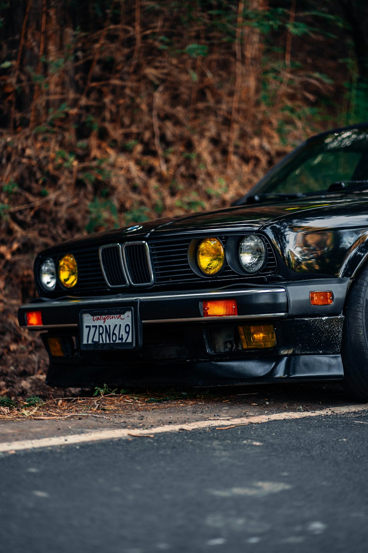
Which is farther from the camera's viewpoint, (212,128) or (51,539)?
(212,128)

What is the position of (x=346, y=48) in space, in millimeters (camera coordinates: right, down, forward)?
(2762, -3879, 23875)

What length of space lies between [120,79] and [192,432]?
1003 centimetres

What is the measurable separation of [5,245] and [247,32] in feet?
21.4

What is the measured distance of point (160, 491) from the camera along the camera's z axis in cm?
431

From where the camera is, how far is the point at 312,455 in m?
5.23

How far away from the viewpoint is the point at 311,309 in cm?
693

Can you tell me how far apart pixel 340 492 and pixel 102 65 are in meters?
11.4

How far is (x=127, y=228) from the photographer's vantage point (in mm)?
8203

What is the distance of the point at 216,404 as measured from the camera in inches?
291

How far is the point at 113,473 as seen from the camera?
15.3ft

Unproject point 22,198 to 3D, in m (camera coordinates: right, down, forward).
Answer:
(-1.50, -0.72, 13.00)

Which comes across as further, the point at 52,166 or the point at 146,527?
the point at 52,166

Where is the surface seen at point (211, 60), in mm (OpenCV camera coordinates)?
(346, -2684, 17453)

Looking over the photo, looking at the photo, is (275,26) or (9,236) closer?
(9,236)

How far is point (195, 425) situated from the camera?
20.5ft

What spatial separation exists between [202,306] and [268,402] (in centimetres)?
83

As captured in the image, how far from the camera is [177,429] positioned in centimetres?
607

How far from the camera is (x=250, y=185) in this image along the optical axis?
59.2 feet

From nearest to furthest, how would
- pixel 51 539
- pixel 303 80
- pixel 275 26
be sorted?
pixel 51 539
pixel 275 26
pixel 303 80

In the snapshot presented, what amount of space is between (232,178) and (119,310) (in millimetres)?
10299

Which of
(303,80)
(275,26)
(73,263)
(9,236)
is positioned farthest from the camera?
(303,80)

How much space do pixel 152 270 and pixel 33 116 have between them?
246 inches
